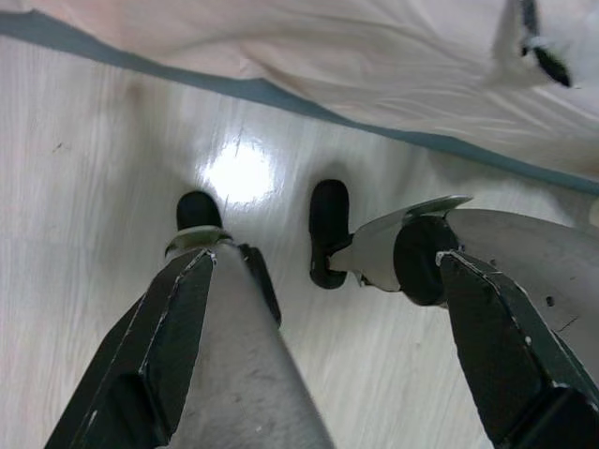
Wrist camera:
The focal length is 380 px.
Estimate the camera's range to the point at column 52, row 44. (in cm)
53.0
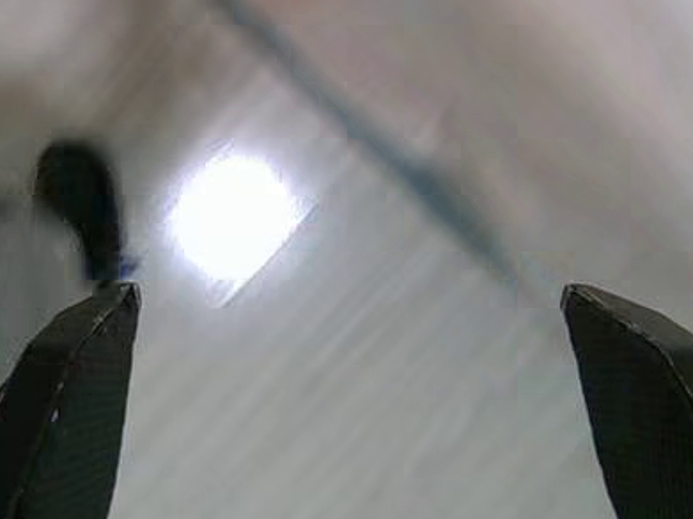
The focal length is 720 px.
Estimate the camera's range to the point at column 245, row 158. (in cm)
59.0
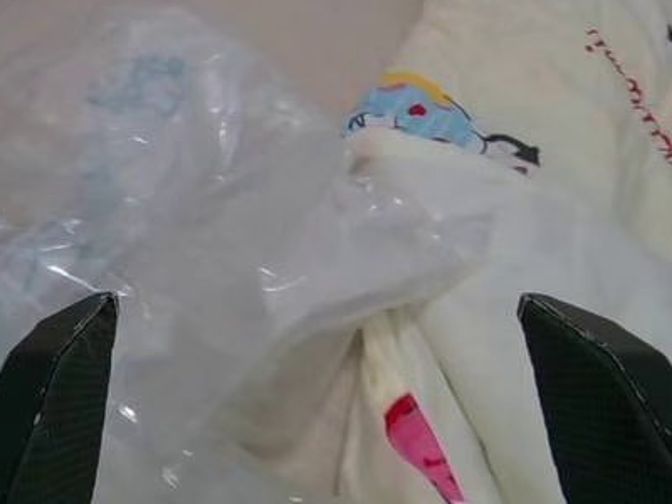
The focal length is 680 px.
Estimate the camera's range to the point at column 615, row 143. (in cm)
58.7
